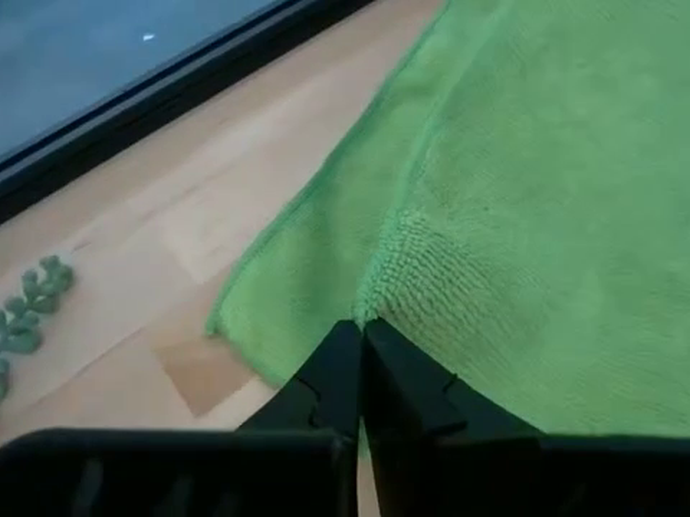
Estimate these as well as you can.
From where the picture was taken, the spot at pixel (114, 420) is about 0.162 metres away.
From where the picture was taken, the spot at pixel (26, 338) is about 0.180 metres away.
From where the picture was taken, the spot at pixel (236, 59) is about 0.265 metres away.
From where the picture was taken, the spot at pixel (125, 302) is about 0.190 metres away.
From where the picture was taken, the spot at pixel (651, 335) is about 0.168 metres away.
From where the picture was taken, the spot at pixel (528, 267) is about 0.179 metres away.
